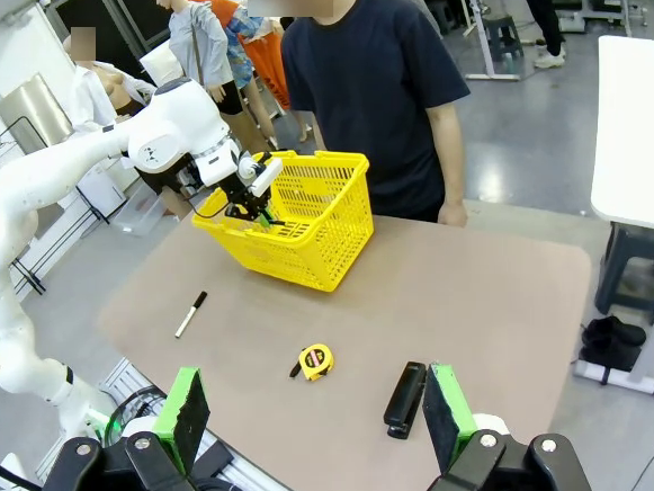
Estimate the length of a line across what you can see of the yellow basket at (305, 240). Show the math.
Actual span ~ 27.5 cm
Opposite edges: (268, 274), (302, 156)
Span in the image = sqrt((302 - 268)**2 + (274 - 156)**2) = 123 px
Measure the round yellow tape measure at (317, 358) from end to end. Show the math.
Actual span ~ 6.7 cm
Opposite edges: (307, 378), (324, 345)
Span in the image = sqrt((324 - 307)**2 + (378 - 345)**2) = 37 px
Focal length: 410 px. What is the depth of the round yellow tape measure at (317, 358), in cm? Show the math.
Depth = focal length * actual span / span in the image = 410 * 6.7 / 37 = 74.2 cm
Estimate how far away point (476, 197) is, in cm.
220.6
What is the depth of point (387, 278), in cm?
79.7
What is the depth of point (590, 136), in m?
2.167
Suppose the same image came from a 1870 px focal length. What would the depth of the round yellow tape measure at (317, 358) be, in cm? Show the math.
Depth = focal length * actual span / span in the image = 1870 * 6.7 / 37 = 338.6 cm
